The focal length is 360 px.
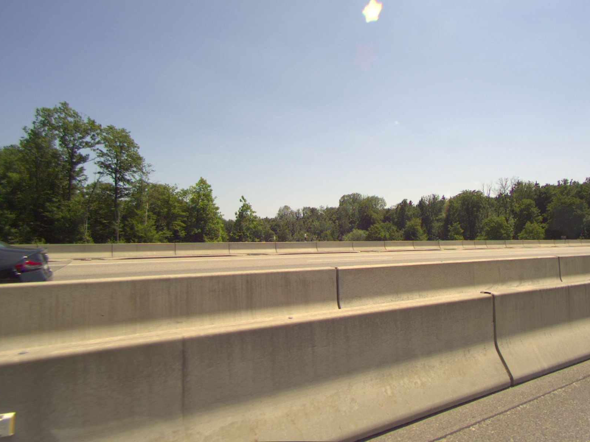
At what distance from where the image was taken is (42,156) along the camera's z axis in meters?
50.9

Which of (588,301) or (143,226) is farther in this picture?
(143,226)

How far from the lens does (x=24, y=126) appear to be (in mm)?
44515

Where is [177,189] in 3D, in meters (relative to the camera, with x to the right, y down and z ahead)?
(-18.86, -4.84, 58.69)

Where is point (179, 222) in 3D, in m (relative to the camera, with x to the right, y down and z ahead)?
(-18.79, 0.30, 59.09)

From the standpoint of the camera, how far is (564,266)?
8.16 m

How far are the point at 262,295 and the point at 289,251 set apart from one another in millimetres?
21493

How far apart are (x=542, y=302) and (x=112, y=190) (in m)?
55.9

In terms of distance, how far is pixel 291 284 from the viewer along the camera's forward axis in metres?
4.63

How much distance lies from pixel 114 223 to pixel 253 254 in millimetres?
36512

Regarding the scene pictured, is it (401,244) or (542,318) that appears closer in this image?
(542,318)

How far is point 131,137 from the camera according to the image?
53457mm

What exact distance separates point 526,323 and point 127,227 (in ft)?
175

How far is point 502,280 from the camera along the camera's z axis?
22.9 ft

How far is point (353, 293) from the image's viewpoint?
513cm

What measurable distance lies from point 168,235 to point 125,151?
44.2 feet

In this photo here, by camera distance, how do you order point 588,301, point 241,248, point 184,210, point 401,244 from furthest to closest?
1. point 184,210
2. point 401,244
3. point 241,248
4. point 588,301

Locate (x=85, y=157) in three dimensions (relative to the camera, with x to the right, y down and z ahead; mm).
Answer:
(-26596, -7712, 46533)

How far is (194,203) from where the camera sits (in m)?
58.6

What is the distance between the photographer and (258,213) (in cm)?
5999

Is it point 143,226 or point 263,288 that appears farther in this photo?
point 143,226

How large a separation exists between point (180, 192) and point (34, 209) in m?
19.1

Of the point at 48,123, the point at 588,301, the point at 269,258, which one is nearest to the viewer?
the point at 588,301
